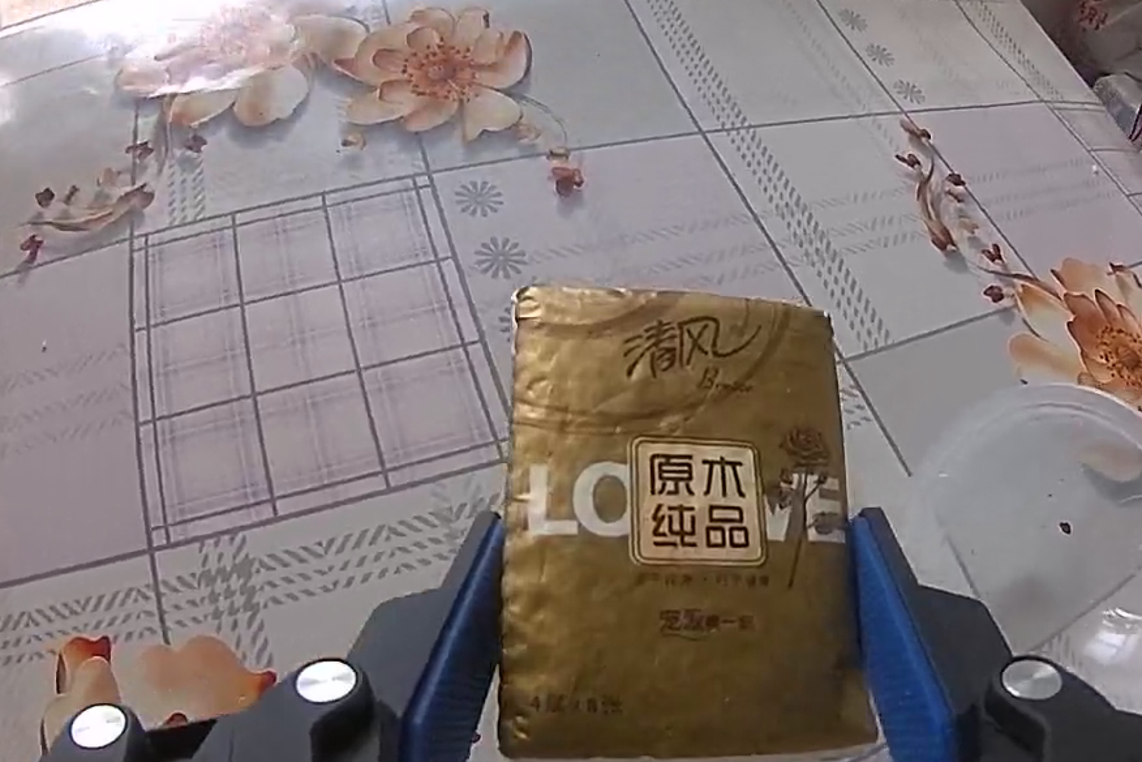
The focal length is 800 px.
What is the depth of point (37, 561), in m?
0.144
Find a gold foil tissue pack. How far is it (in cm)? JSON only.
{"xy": [674, 501], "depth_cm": 11.1}
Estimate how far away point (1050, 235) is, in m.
0.297
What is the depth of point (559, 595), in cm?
10.2
